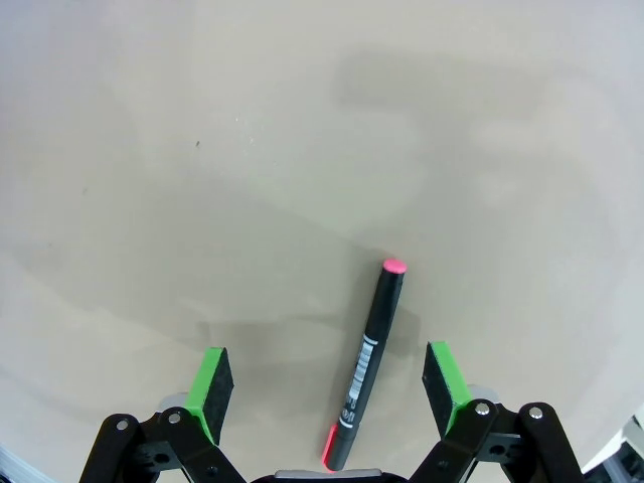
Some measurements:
Which is the far one, the spot at pixel (251, 59) or the spot at pixel (582, 429)? The spot at pixel (582, 429).
What's the distance to the spot at pixel (72, 407) from the camera position in m? 0.194 metres.
How far is the spot at pixel (234, 20) from where the picture was taken in m? 0.111 metres.
Looking from the camera, how much further away is the spot at pixel (302, 378) than the spot at pixel (341, 155) in m? 0.039 metres.
